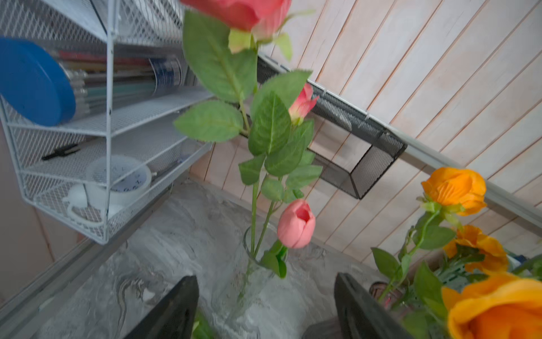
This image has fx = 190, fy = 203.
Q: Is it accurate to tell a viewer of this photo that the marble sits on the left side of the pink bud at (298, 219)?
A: Yes.
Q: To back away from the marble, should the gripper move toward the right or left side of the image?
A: Right.
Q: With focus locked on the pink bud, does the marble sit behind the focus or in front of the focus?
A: Behind the focus.
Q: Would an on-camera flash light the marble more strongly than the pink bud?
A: No.
